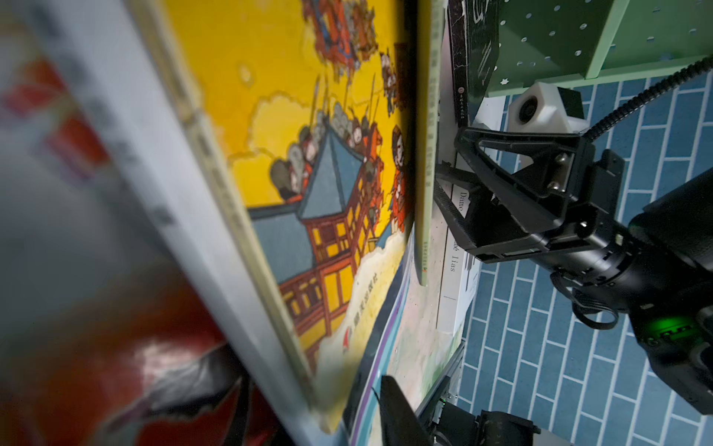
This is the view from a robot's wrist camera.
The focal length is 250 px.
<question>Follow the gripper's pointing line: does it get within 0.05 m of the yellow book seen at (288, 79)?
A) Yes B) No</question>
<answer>B)</answer>
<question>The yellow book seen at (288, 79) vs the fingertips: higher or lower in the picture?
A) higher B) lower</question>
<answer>A)</answer>
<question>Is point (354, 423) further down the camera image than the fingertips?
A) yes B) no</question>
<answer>A)</answer>
